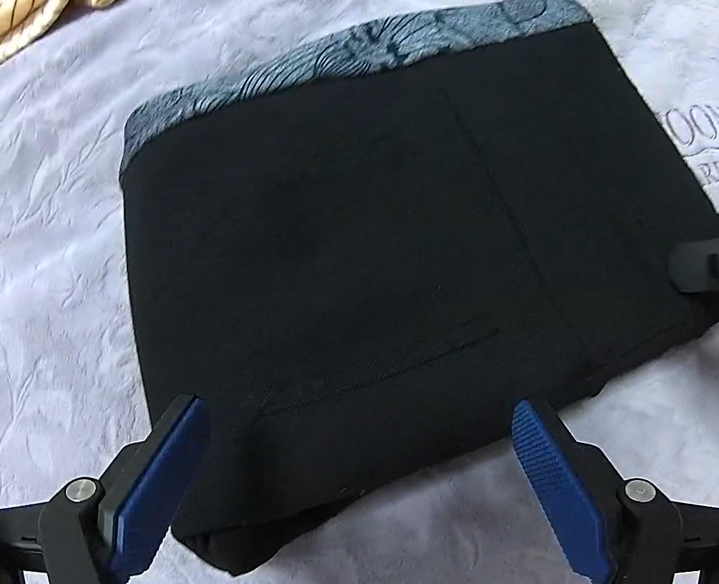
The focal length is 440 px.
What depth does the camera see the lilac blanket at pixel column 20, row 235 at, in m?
About 0.24 m

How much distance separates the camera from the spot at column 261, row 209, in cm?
About 18 cm

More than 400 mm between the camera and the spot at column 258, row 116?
Nope

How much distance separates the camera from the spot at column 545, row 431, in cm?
About 10 cm

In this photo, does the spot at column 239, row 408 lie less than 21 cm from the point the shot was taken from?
Yep

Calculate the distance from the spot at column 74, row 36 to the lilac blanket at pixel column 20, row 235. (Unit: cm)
About 19 cm

